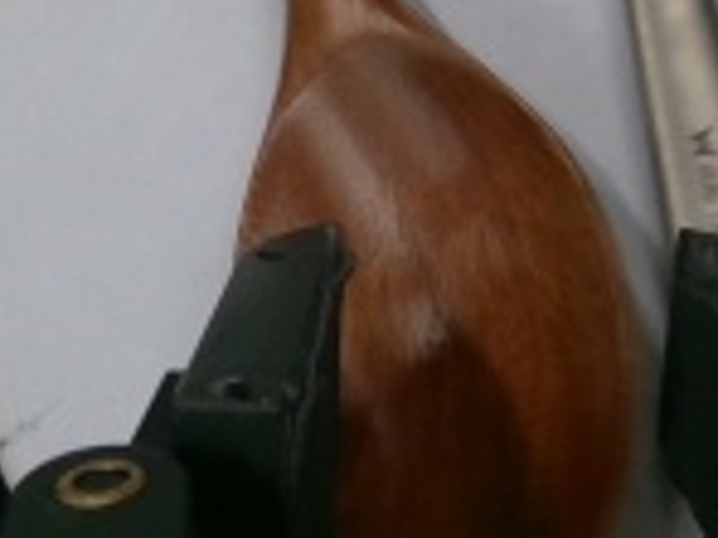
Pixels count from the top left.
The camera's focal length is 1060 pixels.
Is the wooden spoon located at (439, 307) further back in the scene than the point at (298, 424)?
Yes
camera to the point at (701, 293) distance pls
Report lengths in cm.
Approx. 8.3 centimeters
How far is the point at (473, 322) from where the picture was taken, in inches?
Approx. 3.6 inches
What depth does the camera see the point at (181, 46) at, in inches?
Approx. 5.3 inches
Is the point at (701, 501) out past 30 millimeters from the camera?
Yes
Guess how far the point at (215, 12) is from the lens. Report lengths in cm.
Approx. 13.5 centimeters
